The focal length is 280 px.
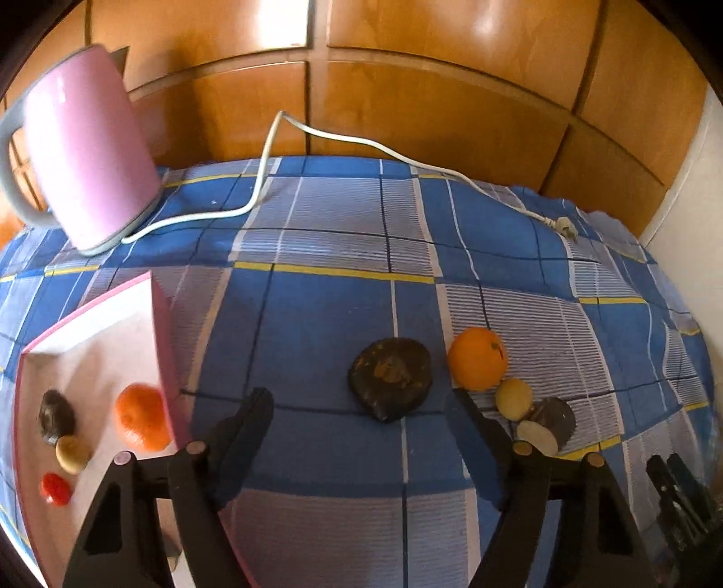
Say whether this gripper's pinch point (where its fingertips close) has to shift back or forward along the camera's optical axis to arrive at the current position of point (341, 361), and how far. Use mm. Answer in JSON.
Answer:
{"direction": "forward", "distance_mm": 45}

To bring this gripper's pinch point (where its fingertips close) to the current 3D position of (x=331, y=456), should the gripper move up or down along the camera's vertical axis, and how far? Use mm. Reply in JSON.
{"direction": "down", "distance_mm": 44}

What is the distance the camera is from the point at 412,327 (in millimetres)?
197

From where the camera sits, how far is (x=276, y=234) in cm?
23.5

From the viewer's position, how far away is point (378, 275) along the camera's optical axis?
220mm

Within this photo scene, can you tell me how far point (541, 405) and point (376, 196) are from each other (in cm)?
25.4

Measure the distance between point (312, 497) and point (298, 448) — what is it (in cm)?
2.9

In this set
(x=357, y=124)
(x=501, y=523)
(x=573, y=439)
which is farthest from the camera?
(x=357, y=124)

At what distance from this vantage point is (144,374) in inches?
5.71

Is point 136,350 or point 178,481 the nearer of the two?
point 178,481

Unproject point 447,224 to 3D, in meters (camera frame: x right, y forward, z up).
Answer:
(0.093, 0.271, 0.095)

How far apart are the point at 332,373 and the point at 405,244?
5.43 inches

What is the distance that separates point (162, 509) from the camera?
100mm

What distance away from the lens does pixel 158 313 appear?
15.0 centimetres

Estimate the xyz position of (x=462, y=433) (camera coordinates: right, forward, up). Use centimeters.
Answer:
(3.7, 8.9, -4.3)

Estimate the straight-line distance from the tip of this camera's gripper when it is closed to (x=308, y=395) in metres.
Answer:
0.044

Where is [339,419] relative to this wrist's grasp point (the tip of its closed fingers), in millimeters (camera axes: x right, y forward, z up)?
(-11, 23, -26)

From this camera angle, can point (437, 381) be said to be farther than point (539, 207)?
No

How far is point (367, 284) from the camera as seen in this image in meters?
0.215

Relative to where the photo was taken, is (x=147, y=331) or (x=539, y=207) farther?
(x=539, y=207)

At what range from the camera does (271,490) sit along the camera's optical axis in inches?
4.87

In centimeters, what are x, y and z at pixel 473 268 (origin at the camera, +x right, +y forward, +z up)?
(10.5, 23.7, 4.2)

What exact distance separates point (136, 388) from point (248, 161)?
322mm

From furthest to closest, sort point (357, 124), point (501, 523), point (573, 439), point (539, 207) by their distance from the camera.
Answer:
point (539, 207), point (357, 124), point (573, 439), point (501, 523)

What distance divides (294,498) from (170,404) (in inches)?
3.29

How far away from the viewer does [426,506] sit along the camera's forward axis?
0.414 feet

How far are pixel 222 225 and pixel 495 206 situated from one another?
0.958ft
